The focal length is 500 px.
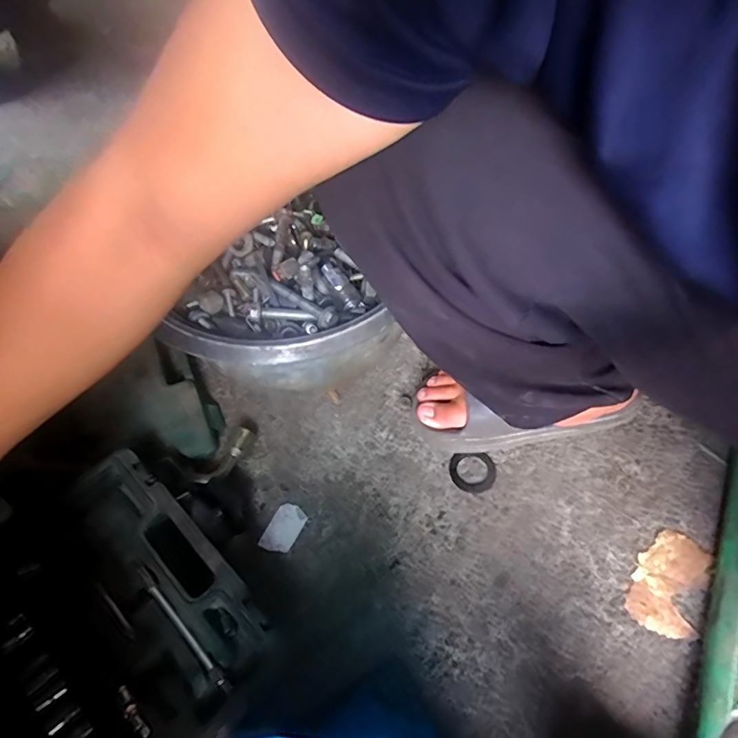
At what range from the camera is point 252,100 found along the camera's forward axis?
0.232m

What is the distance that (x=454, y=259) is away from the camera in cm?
26.3

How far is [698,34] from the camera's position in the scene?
15.8 centimetres

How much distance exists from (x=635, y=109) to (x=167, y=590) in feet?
1.602

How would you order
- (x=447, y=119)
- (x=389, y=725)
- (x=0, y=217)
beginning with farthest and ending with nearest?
(x=0, y=217) > (x=389, y=725) > (x=447, y=119)

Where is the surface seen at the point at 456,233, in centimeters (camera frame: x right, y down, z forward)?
(4.5, -6.9, 25.3)

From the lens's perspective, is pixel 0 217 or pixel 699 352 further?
pixel 0 217

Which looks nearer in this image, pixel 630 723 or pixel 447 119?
pixel 447 119

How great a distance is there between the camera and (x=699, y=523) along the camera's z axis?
549mm

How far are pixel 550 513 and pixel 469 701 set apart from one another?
207 mm

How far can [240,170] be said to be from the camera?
242 mm

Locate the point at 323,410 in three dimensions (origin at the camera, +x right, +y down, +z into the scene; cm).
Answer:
(-5.8, 5.3, 63.5)

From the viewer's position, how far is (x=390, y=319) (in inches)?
19.79

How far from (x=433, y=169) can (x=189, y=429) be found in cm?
46.6

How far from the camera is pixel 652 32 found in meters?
0.160

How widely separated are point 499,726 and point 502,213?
1.512 feet

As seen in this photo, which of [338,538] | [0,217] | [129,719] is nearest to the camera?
[129,719]

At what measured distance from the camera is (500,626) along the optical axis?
0.499m

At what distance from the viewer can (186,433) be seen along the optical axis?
0.592 meters

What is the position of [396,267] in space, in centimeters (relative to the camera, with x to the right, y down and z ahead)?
(1.6, -5.8, 28.4)

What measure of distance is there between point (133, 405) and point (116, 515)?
0.147m

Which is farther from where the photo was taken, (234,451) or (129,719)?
(234,451)

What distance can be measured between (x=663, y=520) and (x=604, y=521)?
64 millimetres
